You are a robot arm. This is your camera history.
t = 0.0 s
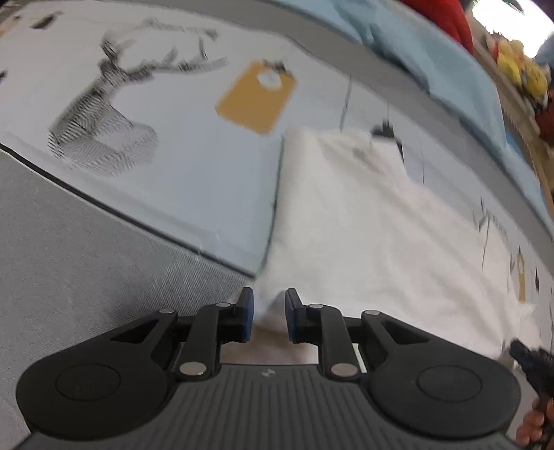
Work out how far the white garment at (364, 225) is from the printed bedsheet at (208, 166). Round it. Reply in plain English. Straight line: 6 in.
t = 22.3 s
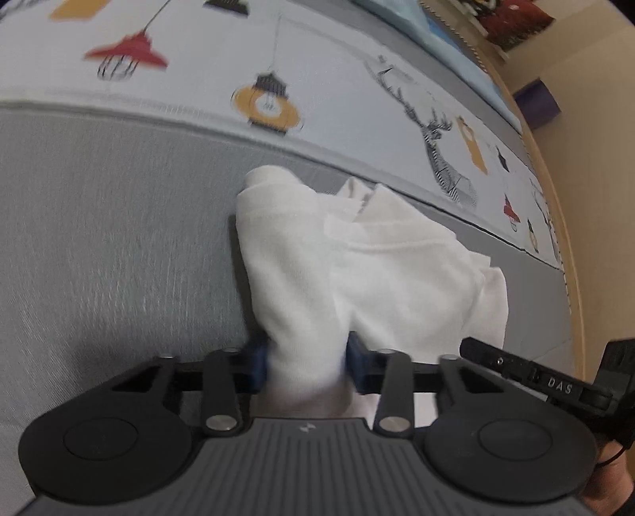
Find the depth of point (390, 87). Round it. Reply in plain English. The camera is 14 in from point (390, 87).
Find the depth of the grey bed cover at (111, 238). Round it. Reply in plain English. The grey bed cover at (111, 238) sits about 6 in away.
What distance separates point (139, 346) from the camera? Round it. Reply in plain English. Point (139, 346) sits about 5 in away.
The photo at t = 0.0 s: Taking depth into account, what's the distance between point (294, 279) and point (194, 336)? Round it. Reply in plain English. Straight line: 5 in.
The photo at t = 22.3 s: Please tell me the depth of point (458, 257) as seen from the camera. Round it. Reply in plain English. Looks like 8 in.
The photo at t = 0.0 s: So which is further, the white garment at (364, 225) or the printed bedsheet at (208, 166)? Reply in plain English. The white garment is deeper.
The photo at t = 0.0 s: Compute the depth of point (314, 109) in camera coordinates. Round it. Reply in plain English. Around 11 in.
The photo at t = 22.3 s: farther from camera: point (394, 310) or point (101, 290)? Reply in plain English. My answer is point (394, 310).
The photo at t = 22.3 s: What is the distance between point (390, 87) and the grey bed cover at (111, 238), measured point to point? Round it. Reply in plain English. Best guess: 15 in.
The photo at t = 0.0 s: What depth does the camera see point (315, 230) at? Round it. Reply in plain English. Roughly 9 in from the viewpoint.
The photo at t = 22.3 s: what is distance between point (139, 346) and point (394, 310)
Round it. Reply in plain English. I get 6 in.
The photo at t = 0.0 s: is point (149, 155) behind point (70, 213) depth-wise Yes
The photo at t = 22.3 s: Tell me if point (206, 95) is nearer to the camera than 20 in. Yes
